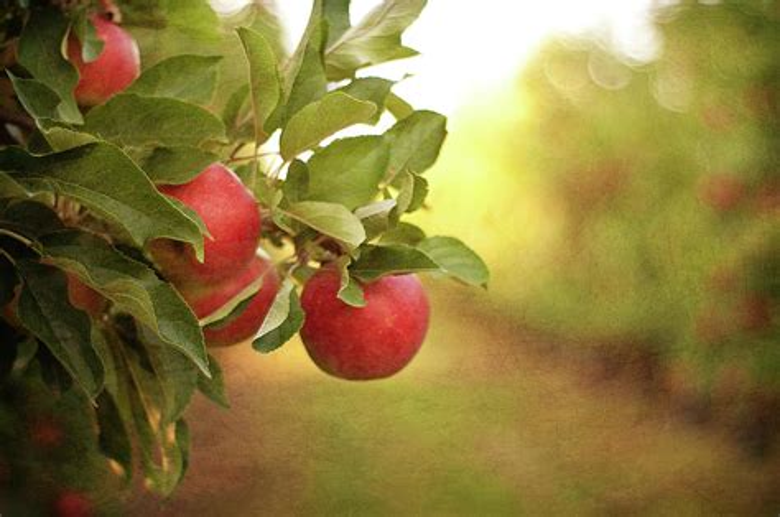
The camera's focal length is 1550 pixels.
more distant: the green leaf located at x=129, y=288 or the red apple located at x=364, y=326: red apple
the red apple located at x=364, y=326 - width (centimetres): 7.4
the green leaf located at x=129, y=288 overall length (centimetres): 10.4
